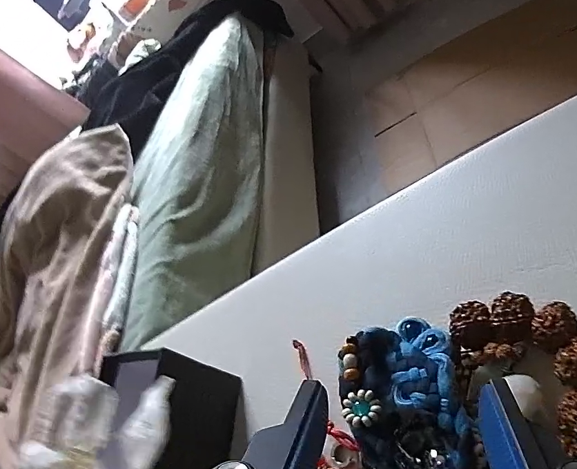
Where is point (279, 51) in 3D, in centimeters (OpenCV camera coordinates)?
(-5.2, -53.6, 118.0)

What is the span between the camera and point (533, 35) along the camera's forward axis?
0.86 meters

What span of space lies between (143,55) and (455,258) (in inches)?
54.99

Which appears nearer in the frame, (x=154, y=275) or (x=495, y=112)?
(x=154, y=275)

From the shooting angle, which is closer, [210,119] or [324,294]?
[324,294]

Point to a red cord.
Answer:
(338, 436)

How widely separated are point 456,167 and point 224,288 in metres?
0.40

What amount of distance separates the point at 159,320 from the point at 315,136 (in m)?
0.95

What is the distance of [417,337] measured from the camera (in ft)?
0.49

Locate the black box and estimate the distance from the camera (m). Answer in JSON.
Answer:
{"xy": [188, 418], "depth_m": 0.223}

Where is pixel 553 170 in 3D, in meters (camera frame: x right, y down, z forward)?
(0.120, -0.033, 0.169)

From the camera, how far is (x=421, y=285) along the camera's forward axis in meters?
0.20

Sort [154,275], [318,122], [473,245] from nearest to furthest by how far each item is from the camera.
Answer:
[473,245] → [154,275] → [318,122]

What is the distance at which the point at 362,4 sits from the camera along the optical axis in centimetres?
130.7

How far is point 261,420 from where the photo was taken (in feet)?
0.75

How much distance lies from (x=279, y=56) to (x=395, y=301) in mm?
1114

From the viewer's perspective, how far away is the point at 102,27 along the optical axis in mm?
2170

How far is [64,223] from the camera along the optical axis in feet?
2.01

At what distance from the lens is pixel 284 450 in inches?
3.31
